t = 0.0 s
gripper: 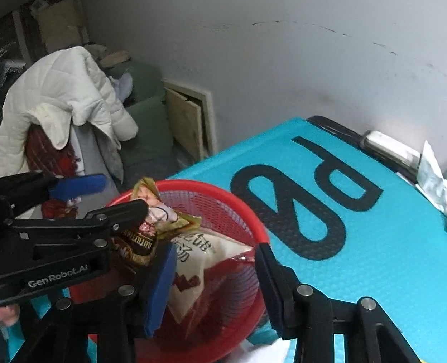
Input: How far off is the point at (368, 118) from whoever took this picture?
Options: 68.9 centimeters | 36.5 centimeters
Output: 36.5 centimeters
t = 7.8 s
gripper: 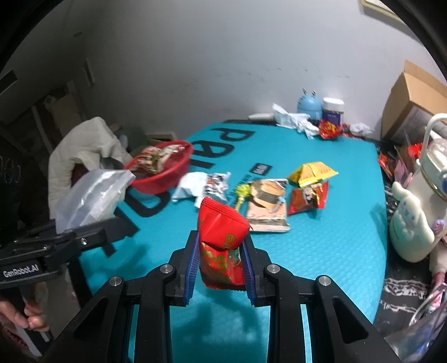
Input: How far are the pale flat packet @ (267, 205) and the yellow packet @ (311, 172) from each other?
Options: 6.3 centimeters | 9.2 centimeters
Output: 9.2 centimeters
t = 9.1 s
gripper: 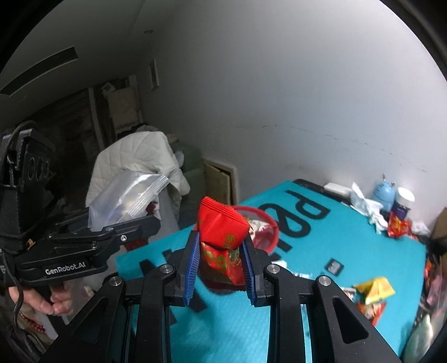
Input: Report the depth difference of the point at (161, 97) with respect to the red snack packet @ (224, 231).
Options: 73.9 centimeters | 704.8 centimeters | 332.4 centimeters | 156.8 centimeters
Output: 156.8 centimeters
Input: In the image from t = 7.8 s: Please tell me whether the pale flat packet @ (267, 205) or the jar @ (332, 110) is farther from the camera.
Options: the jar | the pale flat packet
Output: the jar
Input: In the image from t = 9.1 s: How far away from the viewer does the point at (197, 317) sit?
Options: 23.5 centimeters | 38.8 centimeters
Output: 23.5 centimeters
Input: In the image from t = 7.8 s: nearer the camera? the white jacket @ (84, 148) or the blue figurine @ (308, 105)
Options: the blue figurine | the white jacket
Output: the blue figurine
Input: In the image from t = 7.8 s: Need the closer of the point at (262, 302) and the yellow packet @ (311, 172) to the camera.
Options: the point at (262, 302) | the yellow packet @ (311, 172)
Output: the point at (262, 302)
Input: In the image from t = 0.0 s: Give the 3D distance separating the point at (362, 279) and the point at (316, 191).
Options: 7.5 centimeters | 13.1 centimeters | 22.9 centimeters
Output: 13.1 centimeters
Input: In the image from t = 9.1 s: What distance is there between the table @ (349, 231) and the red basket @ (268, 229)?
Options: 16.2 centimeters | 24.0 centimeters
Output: 24.0 centimeters
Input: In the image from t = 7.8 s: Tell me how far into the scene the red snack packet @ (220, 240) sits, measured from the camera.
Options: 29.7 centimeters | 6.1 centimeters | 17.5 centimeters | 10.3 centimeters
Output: 10.3 centimeters
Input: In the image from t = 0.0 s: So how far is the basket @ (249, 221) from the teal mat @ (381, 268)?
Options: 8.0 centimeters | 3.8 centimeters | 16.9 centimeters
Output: 16.9 centimeters
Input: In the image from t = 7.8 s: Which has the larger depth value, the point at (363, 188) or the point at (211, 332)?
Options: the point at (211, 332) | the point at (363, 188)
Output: the point at (363, 188)
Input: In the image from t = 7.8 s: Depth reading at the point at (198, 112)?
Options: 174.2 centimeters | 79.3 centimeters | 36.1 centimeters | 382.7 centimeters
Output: 79.3 centimeters
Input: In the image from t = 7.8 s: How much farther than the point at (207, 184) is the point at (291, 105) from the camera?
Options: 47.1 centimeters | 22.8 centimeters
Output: 22.8 centimeters
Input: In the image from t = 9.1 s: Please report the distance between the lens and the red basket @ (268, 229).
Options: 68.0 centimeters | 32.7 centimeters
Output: 32.7 centimeters
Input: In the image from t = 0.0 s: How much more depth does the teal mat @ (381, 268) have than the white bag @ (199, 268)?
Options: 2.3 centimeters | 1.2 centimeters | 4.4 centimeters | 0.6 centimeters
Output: 4.4 centimeters
